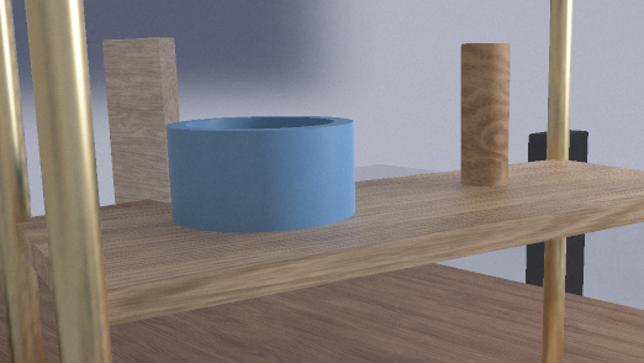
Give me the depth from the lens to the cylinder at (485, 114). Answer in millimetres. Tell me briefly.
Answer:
468 millimeters.
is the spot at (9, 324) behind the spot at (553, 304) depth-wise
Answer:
No
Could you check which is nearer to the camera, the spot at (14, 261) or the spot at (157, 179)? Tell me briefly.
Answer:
The spot at (14, 261) is nearer.
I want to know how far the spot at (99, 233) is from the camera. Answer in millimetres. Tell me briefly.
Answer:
I'd estimate 272 millimeters.
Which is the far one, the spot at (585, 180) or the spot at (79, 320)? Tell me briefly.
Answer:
I'd go with the spot at (585, 180).
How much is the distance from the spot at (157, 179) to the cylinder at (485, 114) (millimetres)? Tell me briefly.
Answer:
Close to 2193 millimeters.
